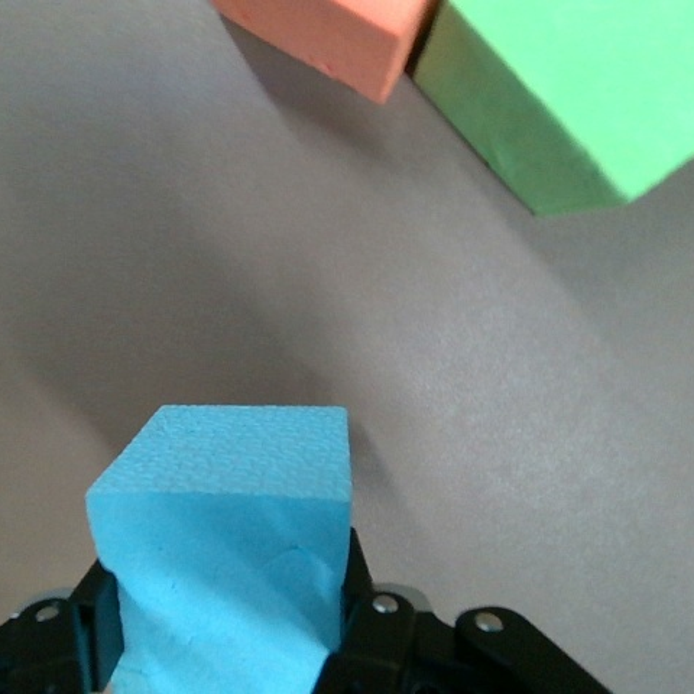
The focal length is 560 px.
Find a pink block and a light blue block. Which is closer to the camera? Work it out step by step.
Pink block: pixel (357, 42), depth ~ 13.9 cm
Light blue block: pixel (219, 513), depth ~ 11.9 cm
Comparison: 11.9 < 13.9
Closer to the camera: light blue block
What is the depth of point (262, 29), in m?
0.17
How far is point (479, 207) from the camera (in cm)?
17.8
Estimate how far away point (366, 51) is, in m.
0.14
